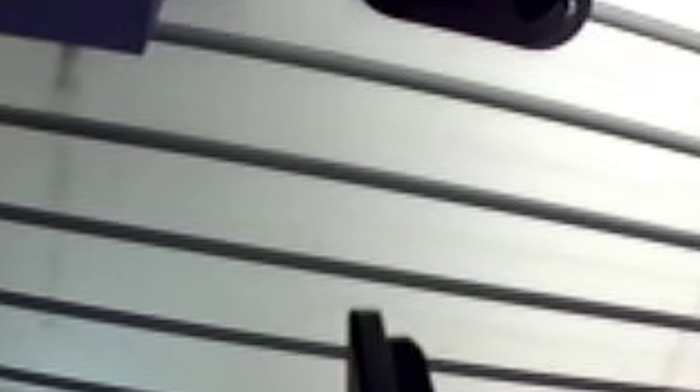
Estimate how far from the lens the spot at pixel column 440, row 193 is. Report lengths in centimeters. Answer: roughly 40.5 cm
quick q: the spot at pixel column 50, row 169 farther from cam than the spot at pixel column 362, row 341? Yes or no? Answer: yes
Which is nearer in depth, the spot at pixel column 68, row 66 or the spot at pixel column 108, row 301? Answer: the spot at pixel column 68, row 66
